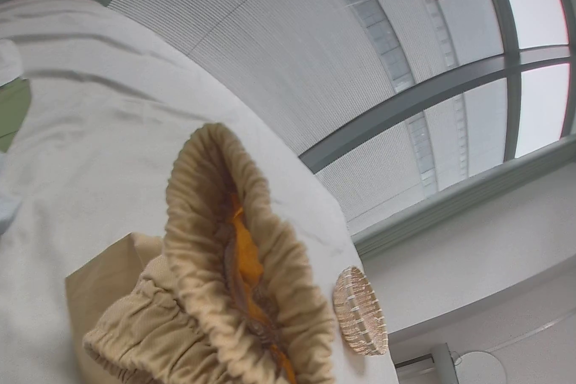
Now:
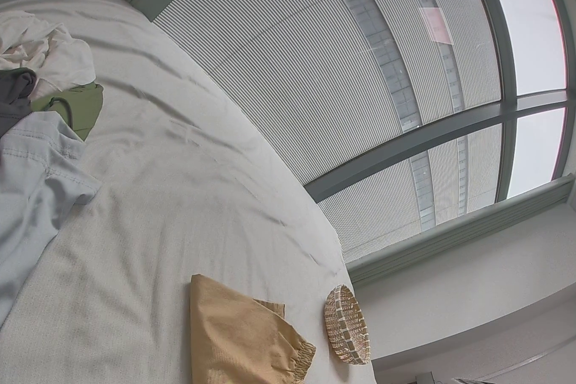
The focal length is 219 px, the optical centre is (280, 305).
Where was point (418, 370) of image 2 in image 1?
[432, 341]
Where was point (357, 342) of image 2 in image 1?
[372, 329]
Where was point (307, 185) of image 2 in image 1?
[302, 155]
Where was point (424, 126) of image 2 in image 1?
[418, 85]
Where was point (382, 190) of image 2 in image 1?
[382, 156]
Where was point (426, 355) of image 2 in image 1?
[439, 326]
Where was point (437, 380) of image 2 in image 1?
[453, 351]
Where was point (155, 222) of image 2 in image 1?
[100, 231]
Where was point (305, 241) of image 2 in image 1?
[304, 219]
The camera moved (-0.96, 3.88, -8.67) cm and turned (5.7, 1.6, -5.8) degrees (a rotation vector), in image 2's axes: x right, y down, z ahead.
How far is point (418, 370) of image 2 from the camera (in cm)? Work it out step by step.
In image 1: (432, 341)
Lens distortion: too large to triangulate
Depth ≈ 208.9 cm
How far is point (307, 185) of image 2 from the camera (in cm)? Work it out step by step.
In image 1: (302, 155)
Lens distortion: too large to triangulate
Depth ≈ 141.0 cm
